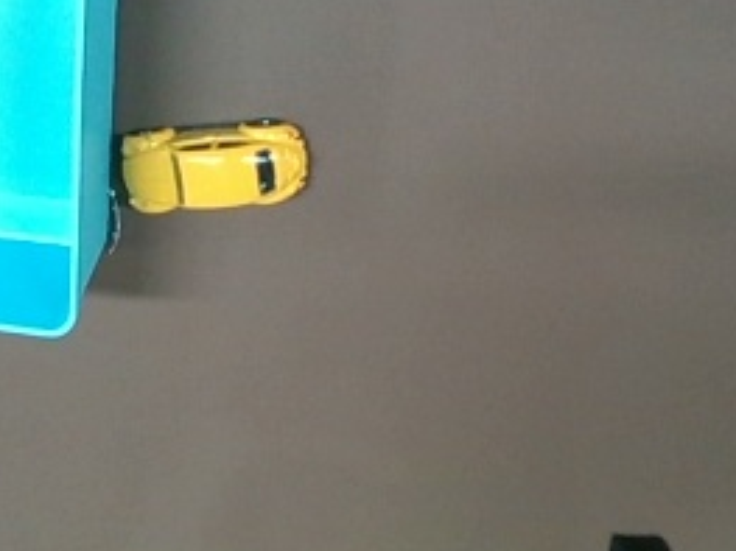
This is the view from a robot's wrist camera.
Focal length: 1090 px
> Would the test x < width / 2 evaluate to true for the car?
Yes.
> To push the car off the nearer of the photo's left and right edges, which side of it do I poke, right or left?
Right.
